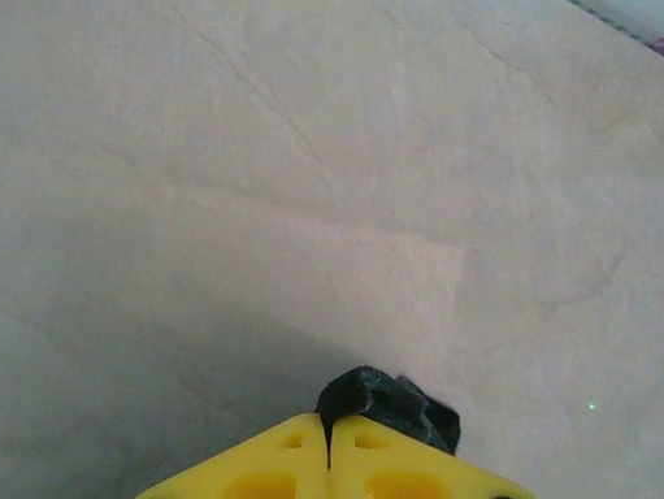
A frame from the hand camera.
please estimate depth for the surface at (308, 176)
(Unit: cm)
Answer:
About 19.9 cm.
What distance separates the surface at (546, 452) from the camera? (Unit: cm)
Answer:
About 25.4 cm.
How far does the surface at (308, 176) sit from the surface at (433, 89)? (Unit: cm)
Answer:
About 7.1 cm.
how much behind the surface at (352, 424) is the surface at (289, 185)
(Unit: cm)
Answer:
About 11.1 cm.
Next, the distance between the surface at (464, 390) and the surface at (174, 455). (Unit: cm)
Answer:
About 12.8 cm.
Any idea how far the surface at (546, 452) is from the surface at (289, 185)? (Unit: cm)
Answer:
About 18.6 cm.
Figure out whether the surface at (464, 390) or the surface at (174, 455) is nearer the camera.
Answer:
The surface at (174, 455).
